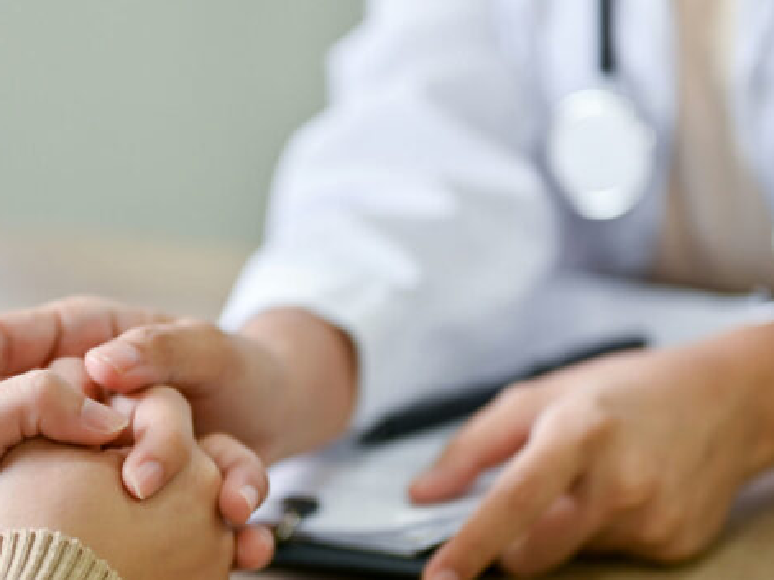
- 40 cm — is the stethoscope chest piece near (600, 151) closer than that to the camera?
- No
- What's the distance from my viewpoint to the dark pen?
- 67.7 cm
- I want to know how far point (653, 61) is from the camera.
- 76.2 cm
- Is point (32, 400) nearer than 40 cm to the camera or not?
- No
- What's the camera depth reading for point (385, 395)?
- 68.0 cm
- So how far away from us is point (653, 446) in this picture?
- 59.2 cm
